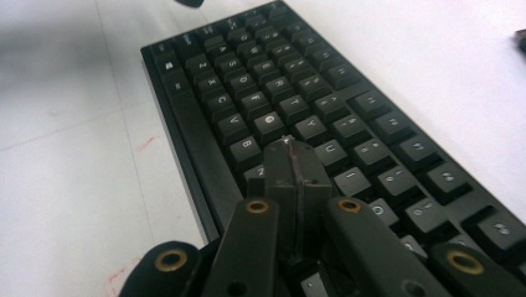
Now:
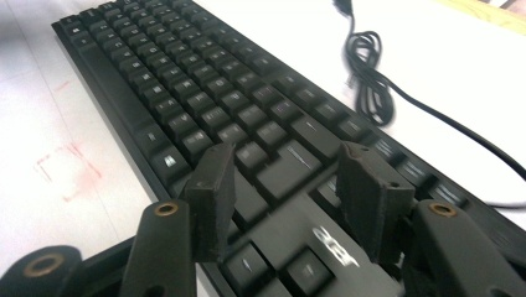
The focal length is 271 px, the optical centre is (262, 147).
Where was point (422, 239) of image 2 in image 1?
on the gripper
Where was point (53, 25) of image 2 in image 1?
[143, 51]
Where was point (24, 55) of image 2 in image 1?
[108, 86]
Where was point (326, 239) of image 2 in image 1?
out of view
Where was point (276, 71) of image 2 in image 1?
[464, 196]
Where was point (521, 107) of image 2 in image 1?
out of view
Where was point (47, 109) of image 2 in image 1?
[126, 181]
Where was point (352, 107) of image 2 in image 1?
out of view
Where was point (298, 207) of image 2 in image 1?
out of view
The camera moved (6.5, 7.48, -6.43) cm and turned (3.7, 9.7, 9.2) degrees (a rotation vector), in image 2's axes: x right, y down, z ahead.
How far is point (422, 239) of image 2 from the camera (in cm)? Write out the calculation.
Same point in image 1: it moves with the camera, so can't triangulate
Estimated depth ≈ 6.3 cm
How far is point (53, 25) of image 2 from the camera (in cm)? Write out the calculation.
Same point in image 1: (143, 51)
Lens distortion: small
Corrected for the turn = (143, 51) rotated by (-3.7, -9.7, -9.2) degrees = (72, 87)
Disparity in y = 87 - 25 = 62 px
Pixels from centre = 87 - 147 = -60 px
Depth = (focal length · move down - pixels from centre · move ahead) / disparity = (271 · 7.48 - (-60) · (-6.43)) / 62 = (2027.08 - 385.8) / 62 = 1641.28 / 62 = 26.5 cm
